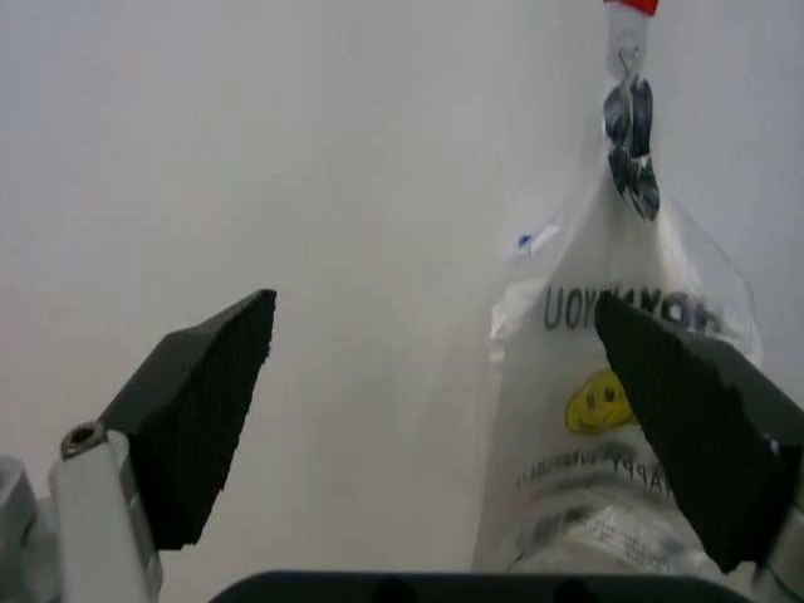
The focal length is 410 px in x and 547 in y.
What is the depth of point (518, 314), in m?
0.419
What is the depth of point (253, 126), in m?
0.391
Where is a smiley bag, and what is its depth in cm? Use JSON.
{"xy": [575, 490], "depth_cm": 46.8}
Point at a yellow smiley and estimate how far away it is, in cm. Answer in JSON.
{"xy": [598, 407], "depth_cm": 44.7}
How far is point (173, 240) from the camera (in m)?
0.398
